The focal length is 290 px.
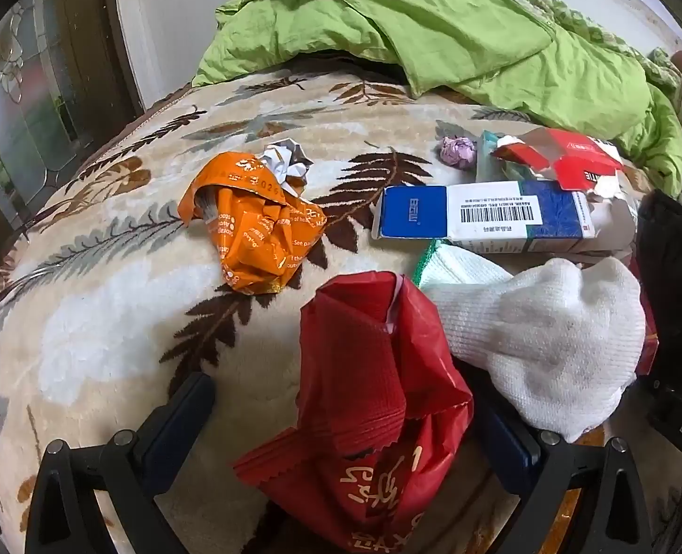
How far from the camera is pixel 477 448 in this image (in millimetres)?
82

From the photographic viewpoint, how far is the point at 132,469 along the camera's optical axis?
0.047 m

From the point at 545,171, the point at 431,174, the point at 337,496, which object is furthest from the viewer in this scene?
the point at 431,174

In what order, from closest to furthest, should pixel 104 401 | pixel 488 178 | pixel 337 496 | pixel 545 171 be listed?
1. pixel 337 496
2. pixel 104 401
3. pixel 545 171
4. pixel 488 178

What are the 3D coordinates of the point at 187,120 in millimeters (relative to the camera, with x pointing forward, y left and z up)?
(330, 219, 230)

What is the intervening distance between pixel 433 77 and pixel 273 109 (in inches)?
9.07

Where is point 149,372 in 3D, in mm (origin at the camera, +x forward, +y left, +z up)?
(102, 85, -41)

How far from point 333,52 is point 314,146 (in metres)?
0.328

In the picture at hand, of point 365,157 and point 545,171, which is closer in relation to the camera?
point 545,171

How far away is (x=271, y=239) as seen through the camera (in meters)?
0.108

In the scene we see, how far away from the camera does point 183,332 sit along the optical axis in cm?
11.7

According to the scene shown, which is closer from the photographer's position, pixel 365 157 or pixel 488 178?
pixel 488 178

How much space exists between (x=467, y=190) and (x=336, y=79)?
36.8 centimetres

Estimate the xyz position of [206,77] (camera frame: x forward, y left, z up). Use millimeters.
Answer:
(441, 272, 414)

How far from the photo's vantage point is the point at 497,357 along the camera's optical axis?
0.252 feet

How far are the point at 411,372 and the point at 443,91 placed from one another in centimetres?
46.2

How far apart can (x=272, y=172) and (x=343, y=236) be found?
0.054 metres

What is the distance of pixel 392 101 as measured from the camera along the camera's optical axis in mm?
323

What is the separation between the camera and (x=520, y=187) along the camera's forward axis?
120 millimetres

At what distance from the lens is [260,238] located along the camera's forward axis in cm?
10.3

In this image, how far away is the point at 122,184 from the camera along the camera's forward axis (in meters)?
0.224

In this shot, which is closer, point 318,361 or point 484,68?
point 318,361

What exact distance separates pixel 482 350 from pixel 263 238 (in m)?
0.086
